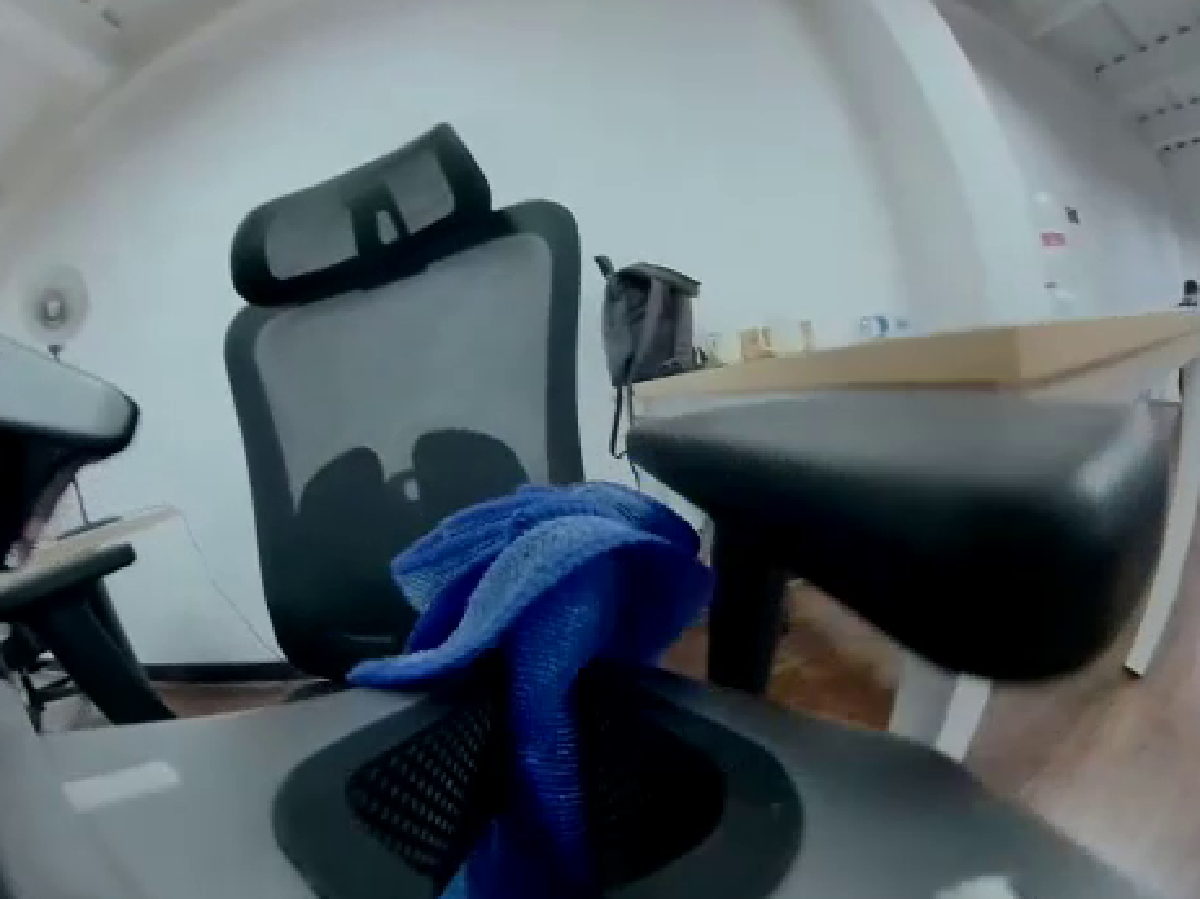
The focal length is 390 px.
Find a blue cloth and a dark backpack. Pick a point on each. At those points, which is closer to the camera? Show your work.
Blue cloth: pixel (553, 604), depth: about 9.7 cm
Dark backpack: pixel (646, 299), depth: about 82.2 cm
Comparison: 9.7 < 82.2
Closer: blue cloth
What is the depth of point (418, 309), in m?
0.431
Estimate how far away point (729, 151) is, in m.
0.908
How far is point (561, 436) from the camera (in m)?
0.419
